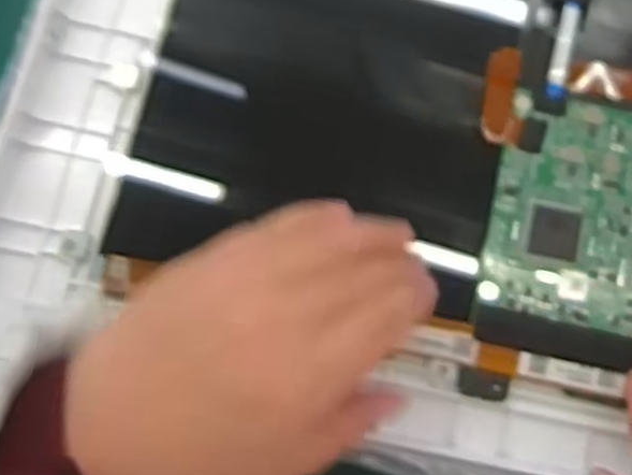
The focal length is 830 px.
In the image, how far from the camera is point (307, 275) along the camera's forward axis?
254 mm

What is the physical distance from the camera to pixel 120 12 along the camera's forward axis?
1.125 feet

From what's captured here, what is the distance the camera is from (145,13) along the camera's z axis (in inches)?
13.49

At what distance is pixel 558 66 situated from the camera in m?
0.320

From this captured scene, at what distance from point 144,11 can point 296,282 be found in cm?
15.4

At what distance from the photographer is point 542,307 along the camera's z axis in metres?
0.310

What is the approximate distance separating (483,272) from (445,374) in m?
0.041

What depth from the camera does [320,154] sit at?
987 millimetres

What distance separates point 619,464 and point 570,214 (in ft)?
0.310

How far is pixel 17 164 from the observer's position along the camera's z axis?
334 millimetres

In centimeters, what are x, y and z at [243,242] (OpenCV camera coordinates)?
(-2.2, 0.1, 26.4)

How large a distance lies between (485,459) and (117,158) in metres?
0.184

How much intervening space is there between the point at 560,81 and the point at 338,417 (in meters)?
0.159

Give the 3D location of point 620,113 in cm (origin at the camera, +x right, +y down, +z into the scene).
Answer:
(12.2, -4.9, 31.7)

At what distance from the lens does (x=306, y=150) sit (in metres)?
0.982

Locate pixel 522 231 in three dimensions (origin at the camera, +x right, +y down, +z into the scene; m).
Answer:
(0.080, -0.002, 0.314)

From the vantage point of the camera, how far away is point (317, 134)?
976mm
